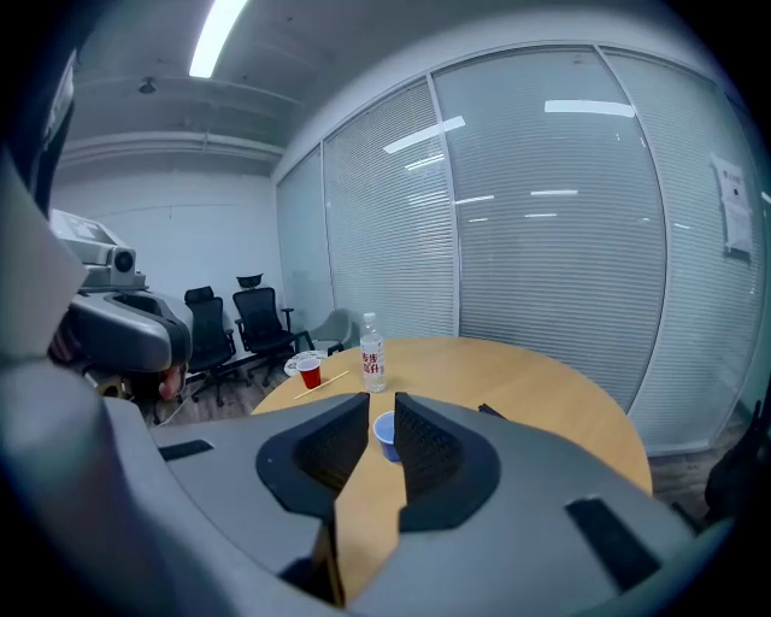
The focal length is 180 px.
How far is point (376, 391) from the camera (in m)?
0.499
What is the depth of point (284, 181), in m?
1.897
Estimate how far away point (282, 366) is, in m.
2.067
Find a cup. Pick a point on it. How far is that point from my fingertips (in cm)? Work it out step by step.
Where the fingertips would meet: pixel (373, 390), depth ≈ 10.7 cm
Cup: pixel (309, 366), depth ≈ 52.4 cm
Forward = object depth − fingertip depth = 52.4 − 10.7 = 41.7 cm
Right of the fingertips ≈ -22.8 cm
Down from the fingertips ≈ 13.8 cm
Distance = √(forward² + right² + down²) = √(41.7² + (-22.8)² + 13.8²) = 49.5 cm
